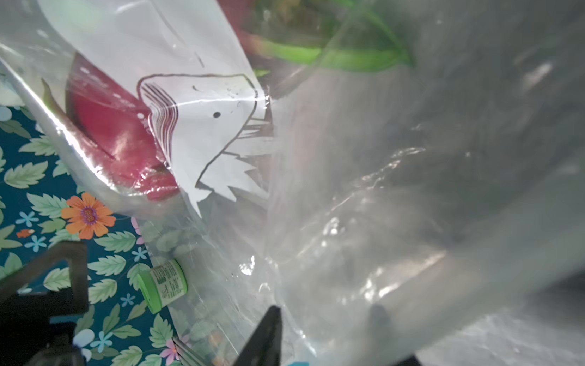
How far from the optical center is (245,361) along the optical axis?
0.221 feet

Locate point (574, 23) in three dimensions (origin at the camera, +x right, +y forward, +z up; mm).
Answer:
(77, 57, 41)

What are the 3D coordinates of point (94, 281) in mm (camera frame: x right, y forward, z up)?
(-465, 614, -219)

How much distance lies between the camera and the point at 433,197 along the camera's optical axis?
0.311ft

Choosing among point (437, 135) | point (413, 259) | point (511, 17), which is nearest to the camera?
point (511, 17)

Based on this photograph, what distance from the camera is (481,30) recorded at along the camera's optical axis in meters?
0.071

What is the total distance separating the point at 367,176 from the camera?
0.113 metres

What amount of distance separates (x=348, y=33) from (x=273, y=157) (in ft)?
0.255

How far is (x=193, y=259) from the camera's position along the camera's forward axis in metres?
0.369

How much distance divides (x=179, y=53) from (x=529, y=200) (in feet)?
0.481

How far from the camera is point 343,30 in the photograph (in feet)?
0.327

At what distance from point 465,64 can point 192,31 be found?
0.343 feet

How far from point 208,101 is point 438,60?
0.371 feet

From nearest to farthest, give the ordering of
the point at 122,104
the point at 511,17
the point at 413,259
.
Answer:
the point at 511,17 < the point at 413,259 < the point at 122,104

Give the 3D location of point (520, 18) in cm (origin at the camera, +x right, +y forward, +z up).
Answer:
(6.8, 6.4, 4.6)

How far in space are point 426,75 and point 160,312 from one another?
0.794 metres

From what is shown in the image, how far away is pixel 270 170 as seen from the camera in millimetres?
158

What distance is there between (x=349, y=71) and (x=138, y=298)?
0.763 meters

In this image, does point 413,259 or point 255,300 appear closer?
point 413,259

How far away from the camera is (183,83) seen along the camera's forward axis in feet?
0.409

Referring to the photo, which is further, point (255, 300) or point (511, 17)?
point (255, 300)

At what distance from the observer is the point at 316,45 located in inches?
4.24

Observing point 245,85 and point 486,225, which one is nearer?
point 486,225
